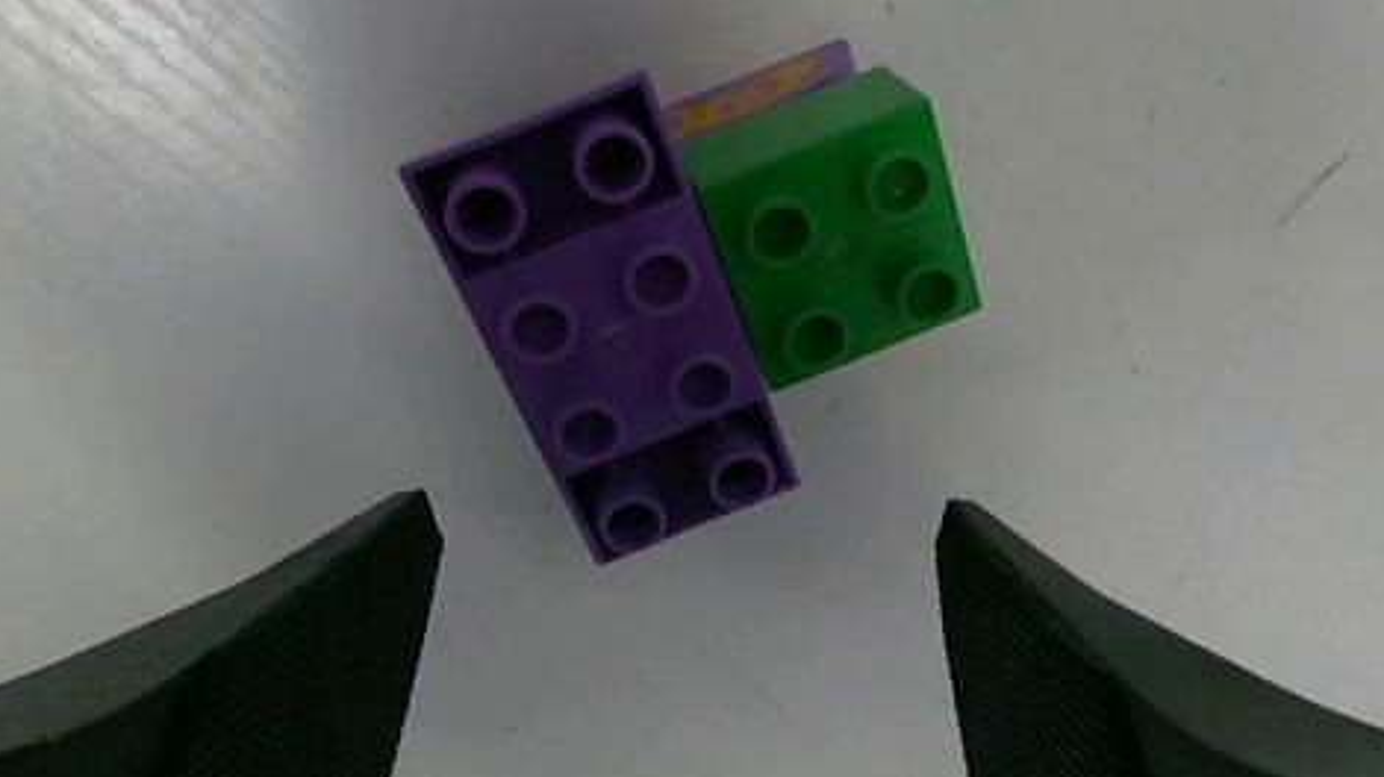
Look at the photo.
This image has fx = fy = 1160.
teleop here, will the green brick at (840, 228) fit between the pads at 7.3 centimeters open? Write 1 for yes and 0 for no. 1
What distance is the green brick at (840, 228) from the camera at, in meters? Approx. 0.148 meters.
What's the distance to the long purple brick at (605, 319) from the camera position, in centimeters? Approx. 14.6 centimeters.
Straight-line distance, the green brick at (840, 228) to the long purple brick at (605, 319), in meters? Approx. 0.032 meters.
